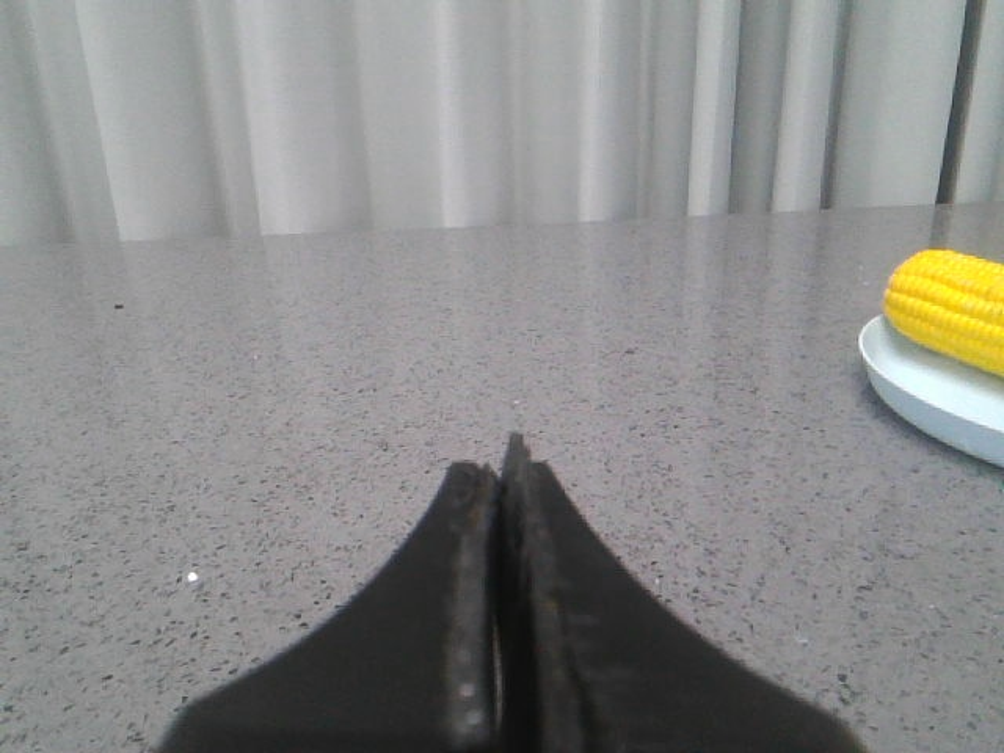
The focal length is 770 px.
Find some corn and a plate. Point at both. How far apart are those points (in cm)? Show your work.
Corn: pixel (943, 294), depth ~ 36.5 cm
Plate: pixel (935, 377), depth ~ 37.6 cm
Difference in the image plane ~ 4.0 cm
Depth difference = 37.6 - 36.5 = 1.1 cm
Distance = sqrt(difference in the image plane**2 + depth difference**2) = sqrt(4.0**2 + 1.1**2) = 4.1 cm
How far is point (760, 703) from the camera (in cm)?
6.1
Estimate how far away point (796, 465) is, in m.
0.309
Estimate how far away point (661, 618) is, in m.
0.076
